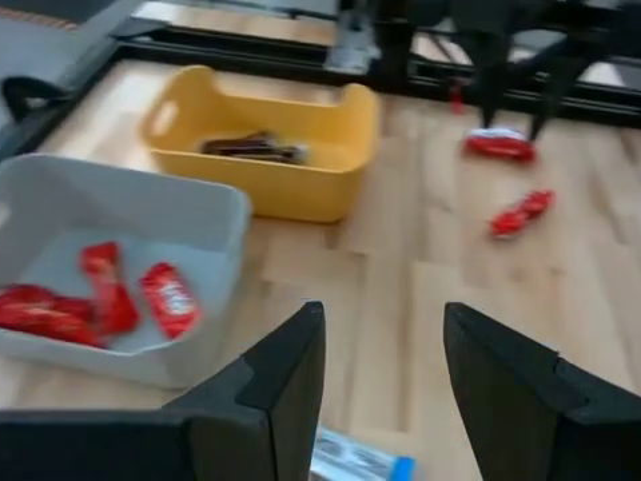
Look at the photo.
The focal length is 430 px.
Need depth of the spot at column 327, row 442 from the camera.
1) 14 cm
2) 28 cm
2
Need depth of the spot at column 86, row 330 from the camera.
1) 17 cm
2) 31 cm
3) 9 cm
2
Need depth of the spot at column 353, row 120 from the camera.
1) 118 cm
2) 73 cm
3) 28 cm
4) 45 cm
4
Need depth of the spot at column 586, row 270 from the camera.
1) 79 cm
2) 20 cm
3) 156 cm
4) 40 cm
4
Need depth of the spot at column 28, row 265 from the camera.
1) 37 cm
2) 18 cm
1
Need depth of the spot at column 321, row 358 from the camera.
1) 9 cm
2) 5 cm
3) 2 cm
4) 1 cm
1
